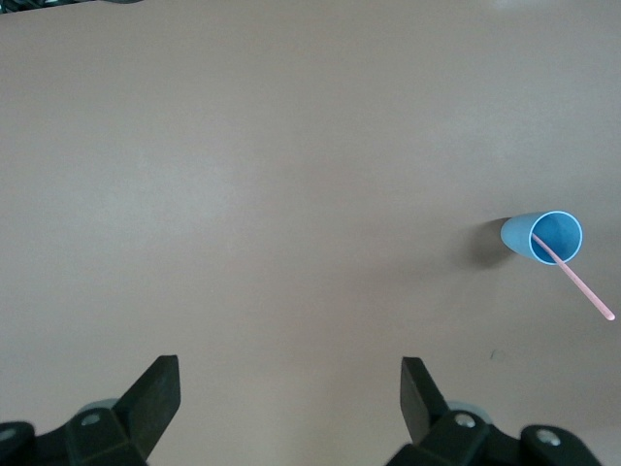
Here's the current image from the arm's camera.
<question>Which one is more distant from the lens: the cup @ x=524, y=236 or the surface at x=491, y=264?</question>
<answer>the surface at x=491, y=264</answer>
<question>nearer the camera? the surface at x=55, y=304 or the surface at x=107, y=432</question>
<answer>the surface at x=107, y=432</answer>
<question>Looking at this photo, what's the depth of the surface at x=467, y=443? (in metres)</question>
<answer>0.097 m</answer>
<question>Estimate the camera's range to the surface at x=311, y=285. (in metres)</question>
<answer>0.638 m</answer>
<question>So how far away from us is the surface at x=343, y=227 in this picture? (in metres)</question>
<answer>0.629 m</answer>
<question>distance camera the surface at x=115, y=204
(in metres)</question>
<answer>0.617 m</answer>
<question>Tell me the distance between the surface at x=491, y=264 and the cup @ x=524, y=236. (in metres)</question>
<answer>0.103 m</answer>
